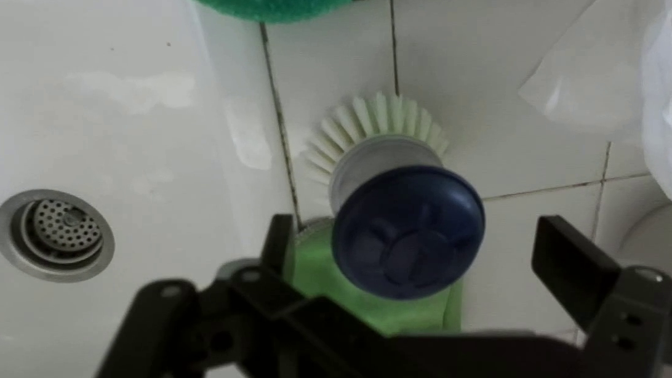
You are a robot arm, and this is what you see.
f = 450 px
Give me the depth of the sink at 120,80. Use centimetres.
~38.7 centimeters

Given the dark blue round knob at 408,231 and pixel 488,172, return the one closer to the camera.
the dark blue round knob at 408,231

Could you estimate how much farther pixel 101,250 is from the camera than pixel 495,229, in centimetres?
~21.5 centimeters

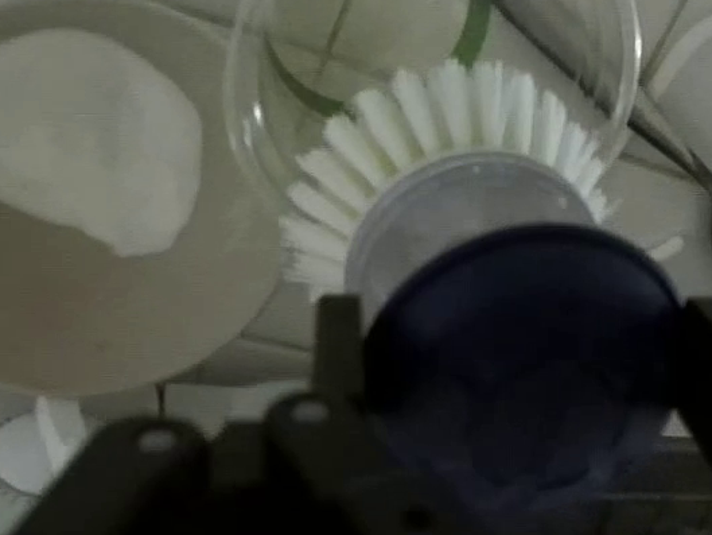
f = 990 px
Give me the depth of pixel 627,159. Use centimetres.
~36.3 centimeters

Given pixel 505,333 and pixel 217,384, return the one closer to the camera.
pixel 505,333

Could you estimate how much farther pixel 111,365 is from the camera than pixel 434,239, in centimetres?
~13.1 centimeters

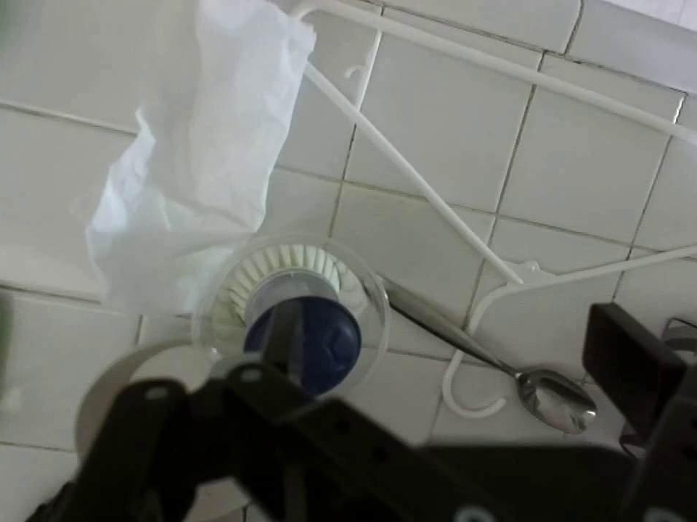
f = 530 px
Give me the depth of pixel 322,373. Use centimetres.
~24.9 centimeters

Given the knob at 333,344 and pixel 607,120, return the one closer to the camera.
the knob at 333,344

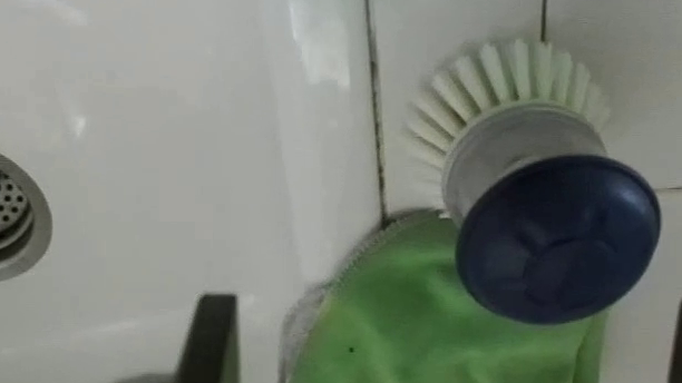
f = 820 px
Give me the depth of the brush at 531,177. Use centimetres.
~22.2 centimeters

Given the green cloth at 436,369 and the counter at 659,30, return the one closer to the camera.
the counter

